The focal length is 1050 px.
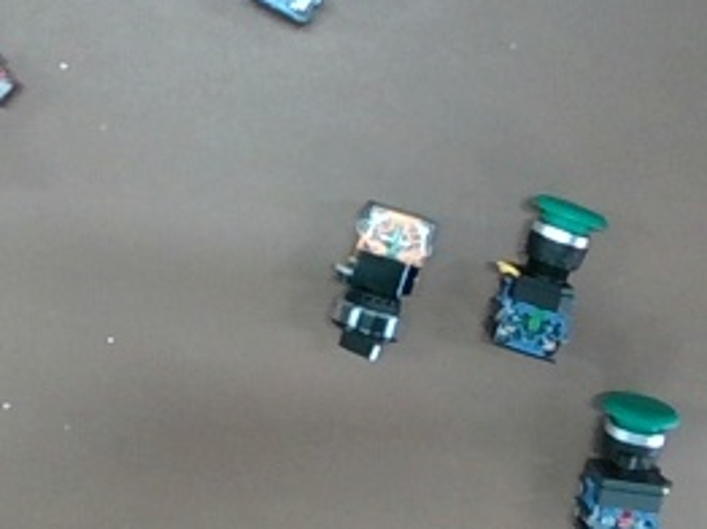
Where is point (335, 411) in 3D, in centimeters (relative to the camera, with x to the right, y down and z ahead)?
(-1.0, 7.7, 56.0)

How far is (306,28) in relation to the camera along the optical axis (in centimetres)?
52.7

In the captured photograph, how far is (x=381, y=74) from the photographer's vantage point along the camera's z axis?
53.3 cm

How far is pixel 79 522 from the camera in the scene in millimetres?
561

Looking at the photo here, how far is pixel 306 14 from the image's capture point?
19.92 inches

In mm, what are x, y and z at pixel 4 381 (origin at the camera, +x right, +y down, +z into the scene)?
(-187, 63, 546)

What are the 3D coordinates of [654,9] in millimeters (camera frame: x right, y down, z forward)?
(151, -129, 537)

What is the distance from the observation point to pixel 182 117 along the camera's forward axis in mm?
530

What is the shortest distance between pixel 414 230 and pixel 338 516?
0.162m

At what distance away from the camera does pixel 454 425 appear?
0.565 m

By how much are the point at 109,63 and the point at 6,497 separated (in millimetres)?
240

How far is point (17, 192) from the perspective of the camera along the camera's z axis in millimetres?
530

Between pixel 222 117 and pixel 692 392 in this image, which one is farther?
pixel 692 392

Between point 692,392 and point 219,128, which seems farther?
point 692,392

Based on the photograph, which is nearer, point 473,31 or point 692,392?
point 473,31

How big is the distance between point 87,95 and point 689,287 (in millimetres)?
326

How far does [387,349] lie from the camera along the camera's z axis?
1.824 ft

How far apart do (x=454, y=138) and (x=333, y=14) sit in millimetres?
89

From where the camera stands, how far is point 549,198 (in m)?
0.539

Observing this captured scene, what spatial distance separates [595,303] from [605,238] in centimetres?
3.4

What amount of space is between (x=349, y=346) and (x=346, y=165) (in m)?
0.093
